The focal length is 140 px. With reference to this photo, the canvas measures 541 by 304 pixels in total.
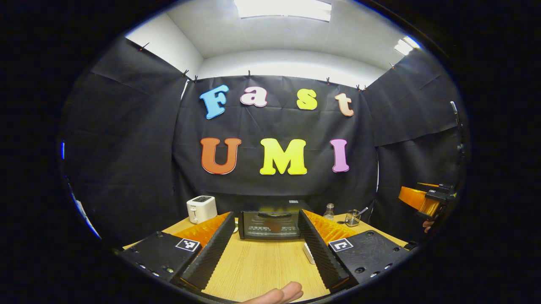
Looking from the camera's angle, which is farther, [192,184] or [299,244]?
[192,184]

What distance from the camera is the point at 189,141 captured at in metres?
0.875

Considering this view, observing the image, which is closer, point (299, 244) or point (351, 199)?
point (299, 244)

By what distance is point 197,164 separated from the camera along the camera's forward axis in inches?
34.38

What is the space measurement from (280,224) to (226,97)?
1.097 meters

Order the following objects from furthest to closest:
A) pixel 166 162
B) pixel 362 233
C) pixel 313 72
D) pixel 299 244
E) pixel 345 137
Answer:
pixel 313 72, pixel 345 137, pixel 166 162, pixel 299 244, pixel 362 233

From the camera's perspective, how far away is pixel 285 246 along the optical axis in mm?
450

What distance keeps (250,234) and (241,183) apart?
428 mm

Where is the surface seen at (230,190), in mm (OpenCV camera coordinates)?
(-257, 277, 857)

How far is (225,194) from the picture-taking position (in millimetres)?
850

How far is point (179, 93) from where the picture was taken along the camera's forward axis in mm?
813

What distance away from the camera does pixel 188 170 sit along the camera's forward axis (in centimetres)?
84.2

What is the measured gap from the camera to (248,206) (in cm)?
58.7

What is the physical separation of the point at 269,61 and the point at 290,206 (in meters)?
1.552

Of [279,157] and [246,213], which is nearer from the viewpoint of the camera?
[246,213]

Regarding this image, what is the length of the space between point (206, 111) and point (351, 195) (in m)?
1.374

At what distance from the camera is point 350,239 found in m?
0.063

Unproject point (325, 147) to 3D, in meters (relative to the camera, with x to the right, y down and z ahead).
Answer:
(0.412, -0.061, 0.920)

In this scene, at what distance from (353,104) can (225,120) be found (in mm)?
1115

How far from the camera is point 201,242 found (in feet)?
0.230

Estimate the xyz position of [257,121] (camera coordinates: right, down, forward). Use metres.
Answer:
(-0.085, -0.278, 0.979)

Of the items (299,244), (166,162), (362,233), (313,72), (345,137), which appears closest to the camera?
(362,233)

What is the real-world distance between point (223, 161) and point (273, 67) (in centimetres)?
111.4
